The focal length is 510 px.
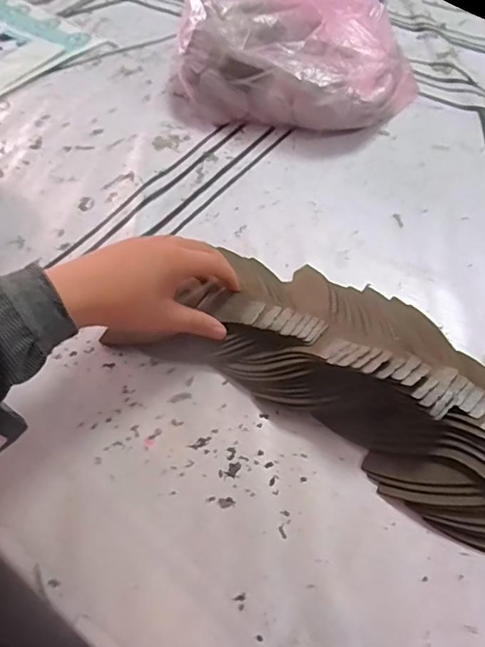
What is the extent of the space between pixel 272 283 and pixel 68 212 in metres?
0.274

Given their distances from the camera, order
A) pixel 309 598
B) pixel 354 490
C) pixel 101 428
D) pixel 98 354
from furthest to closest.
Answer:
1. pixel 98 354
2. pixel 101 428
3. pixel 354 490
4. pixel 309 598

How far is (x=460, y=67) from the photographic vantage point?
73.3 cm

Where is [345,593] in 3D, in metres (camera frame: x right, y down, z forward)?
(0.071, 0.186, 0.337)

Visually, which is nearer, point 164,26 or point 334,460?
point 334,460

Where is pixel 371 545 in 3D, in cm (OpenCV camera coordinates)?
(9.3, 16.0, 35.4)

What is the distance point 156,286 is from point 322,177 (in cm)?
29.6

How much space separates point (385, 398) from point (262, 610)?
17.2 cm

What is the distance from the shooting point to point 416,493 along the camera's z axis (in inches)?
14.40

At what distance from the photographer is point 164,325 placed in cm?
42.3

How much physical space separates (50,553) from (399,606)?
0.253 m

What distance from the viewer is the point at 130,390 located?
1.486 feet

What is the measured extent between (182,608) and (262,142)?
53.4cm

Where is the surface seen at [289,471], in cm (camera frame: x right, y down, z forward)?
(3.7, 11.6, 39.0)

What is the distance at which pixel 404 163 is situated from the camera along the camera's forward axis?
2.009 feet

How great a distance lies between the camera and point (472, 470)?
35.1 cm

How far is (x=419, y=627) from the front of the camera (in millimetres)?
321

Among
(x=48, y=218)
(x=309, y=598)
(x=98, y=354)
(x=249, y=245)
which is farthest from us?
(x=48, y=218)

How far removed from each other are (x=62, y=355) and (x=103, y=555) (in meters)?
0.189

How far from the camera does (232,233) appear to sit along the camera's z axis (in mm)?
561

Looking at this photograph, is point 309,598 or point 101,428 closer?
point 309,598

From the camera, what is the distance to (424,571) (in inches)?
13.42

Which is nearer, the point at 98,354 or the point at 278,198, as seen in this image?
the point at 98,354
